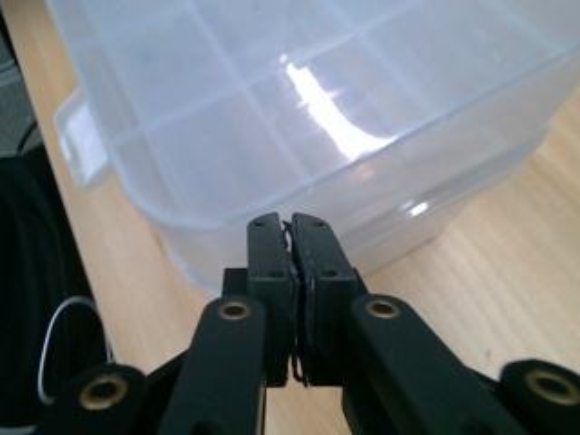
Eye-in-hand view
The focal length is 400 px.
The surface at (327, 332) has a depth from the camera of 3.1 in.
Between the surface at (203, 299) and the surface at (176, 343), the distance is 1.4 in.
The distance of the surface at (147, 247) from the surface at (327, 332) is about 9.5 in.
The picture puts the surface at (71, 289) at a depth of 12.3 in.
